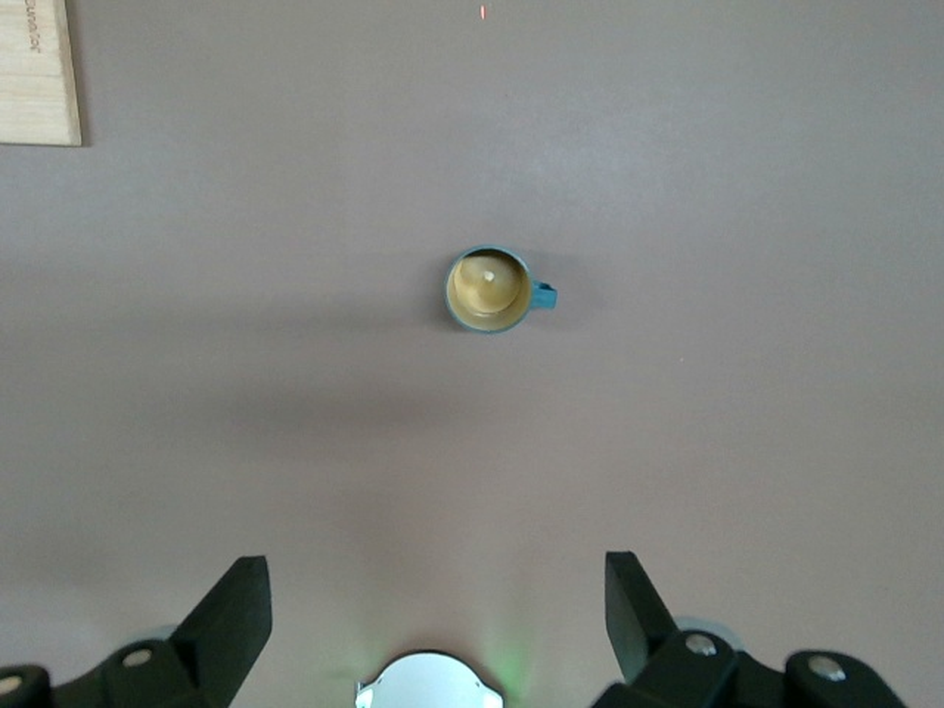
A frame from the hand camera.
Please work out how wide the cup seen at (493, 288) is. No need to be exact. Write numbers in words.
ninety millimetres
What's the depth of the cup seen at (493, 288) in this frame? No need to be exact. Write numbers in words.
six hundred six millimetres
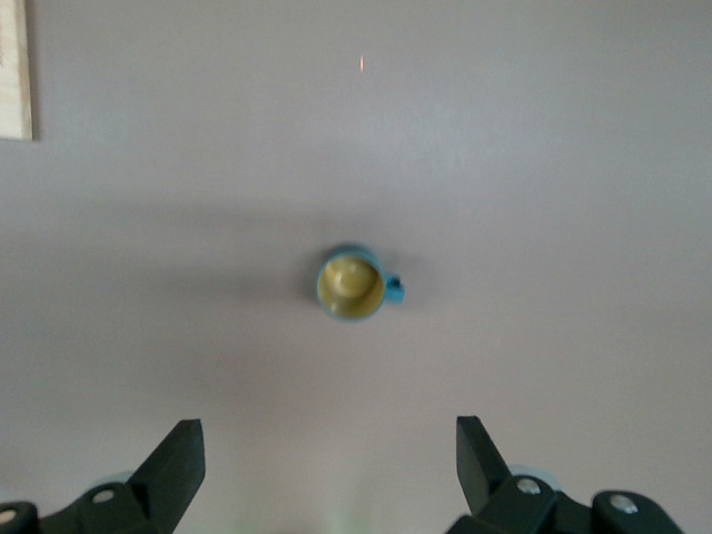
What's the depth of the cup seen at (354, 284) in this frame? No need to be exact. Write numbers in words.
five hundred eighty-five millimetres
